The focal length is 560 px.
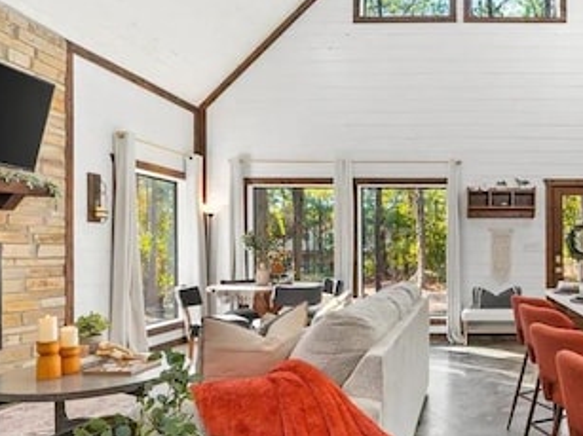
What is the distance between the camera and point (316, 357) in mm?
2178

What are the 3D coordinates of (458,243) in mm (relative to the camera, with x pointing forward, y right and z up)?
(6781, 2119, -328)

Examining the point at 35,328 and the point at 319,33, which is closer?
the point at 35,328

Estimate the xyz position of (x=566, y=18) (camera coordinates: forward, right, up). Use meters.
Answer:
(6.65, 3.46, 2.52)

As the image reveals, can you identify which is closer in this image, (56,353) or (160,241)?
(56,353)

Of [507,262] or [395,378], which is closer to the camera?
[395,378]

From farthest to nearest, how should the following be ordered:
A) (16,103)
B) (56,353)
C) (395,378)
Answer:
(16,103) → (56,353) → (395,378)

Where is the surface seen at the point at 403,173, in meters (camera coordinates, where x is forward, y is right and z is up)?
(7.07, 1.46, 0.57)

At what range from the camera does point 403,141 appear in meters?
7.07

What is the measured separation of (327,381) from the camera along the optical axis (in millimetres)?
1961

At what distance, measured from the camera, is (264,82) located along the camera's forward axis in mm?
7458

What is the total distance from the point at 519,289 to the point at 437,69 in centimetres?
299

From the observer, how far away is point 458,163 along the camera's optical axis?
22.5ft

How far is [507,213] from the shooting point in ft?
21.7

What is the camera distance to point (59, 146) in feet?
17.1

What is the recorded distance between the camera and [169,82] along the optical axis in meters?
6.84

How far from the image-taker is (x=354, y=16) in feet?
23.8

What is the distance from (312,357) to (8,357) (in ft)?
10.9

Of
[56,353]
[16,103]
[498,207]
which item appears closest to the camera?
[56,353]

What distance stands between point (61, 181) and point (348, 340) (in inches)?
151

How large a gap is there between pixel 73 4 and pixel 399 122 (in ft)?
12.4

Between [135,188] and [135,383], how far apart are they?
136 inches

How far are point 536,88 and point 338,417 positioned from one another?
20.0 ft
